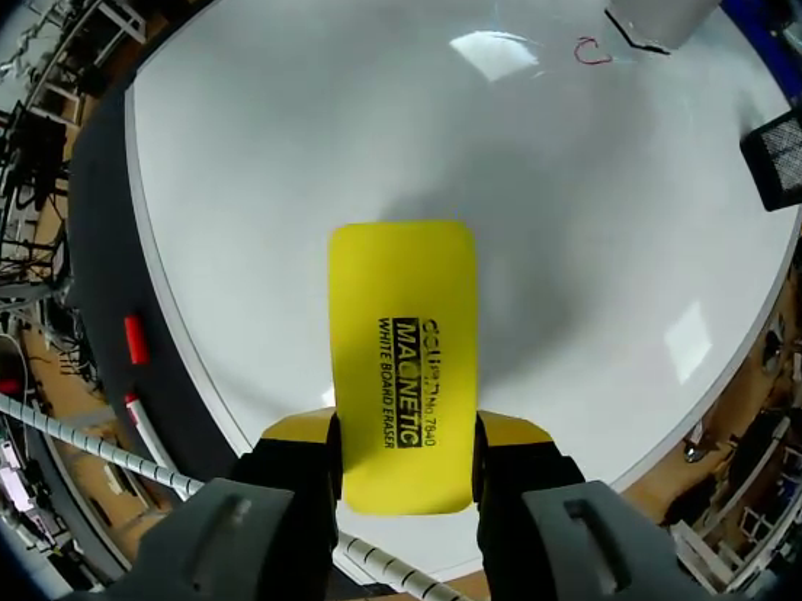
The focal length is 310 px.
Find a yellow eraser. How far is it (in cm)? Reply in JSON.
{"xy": [401, 277], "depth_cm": 8.9}
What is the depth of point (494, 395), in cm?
14.6
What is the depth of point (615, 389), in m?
0.14
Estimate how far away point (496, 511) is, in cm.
5.6
